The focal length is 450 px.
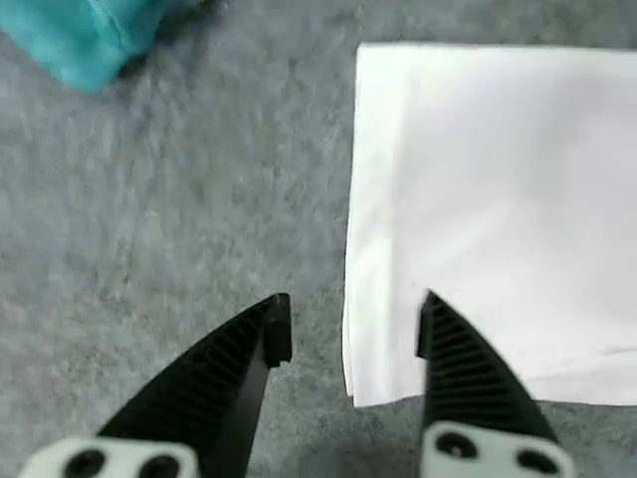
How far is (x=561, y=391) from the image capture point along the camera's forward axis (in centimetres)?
21.6

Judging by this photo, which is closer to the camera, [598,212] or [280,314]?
[280,314]

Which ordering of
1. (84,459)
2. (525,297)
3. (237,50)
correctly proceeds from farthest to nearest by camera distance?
(525,297) → (237,50) → (84,459)

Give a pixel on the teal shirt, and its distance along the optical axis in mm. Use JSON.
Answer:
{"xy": [80, 30], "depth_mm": 134}

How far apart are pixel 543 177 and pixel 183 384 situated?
150 mm

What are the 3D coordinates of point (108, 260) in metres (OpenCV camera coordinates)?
(-0.081, 0.011, 0.185)

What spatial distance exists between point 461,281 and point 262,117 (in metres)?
0.106

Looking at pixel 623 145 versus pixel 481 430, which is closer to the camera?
pixel 481 430

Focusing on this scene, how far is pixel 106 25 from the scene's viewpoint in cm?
12.9

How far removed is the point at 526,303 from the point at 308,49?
0.137 m

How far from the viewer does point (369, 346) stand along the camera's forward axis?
0.203 metres

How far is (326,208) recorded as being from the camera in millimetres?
177

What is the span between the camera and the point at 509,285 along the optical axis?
0.191 m

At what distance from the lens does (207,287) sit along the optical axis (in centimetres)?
19.0

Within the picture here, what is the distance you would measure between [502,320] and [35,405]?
21.9cm

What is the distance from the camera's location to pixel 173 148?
168 mm

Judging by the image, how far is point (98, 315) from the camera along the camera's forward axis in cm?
19.6

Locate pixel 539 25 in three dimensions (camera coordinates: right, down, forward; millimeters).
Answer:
(78, -70, 152)
